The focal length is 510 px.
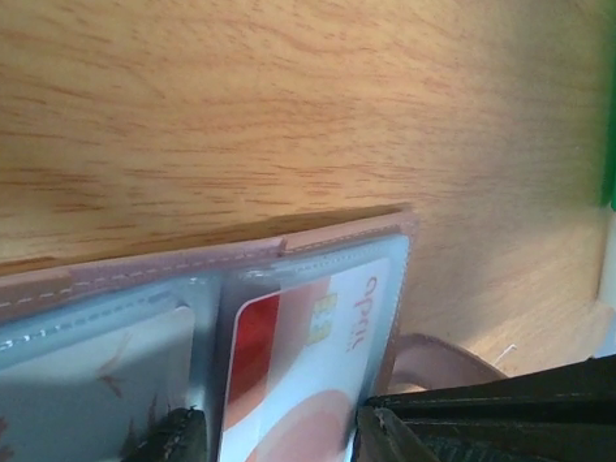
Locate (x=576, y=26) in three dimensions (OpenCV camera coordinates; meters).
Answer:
(0.104, -0.079, 0.206)

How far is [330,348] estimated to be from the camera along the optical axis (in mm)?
118

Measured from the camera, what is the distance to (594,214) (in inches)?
13.13

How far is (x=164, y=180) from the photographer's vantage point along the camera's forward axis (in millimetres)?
82

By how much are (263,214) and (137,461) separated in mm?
51

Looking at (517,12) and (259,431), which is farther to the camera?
(517,12)

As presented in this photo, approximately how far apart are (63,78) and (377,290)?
0.286ft

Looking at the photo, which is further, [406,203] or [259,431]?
[406,203]

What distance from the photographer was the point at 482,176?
180 mm

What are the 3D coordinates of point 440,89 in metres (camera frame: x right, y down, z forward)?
(0.036, -0.038, 0.141)

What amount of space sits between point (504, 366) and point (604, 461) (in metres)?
0.174

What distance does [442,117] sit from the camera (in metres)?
0.147

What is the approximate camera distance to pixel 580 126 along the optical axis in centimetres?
25.0

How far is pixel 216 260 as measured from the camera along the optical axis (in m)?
0.093

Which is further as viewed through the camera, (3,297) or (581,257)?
(581,257)

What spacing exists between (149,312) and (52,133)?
1.20 inches

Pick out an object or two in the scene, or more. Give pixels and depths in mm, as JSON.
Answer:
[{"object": "blossom-printed card", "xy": [9, 431], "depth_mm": 65}]

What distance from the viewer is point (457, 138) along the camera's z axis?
0.157 meters
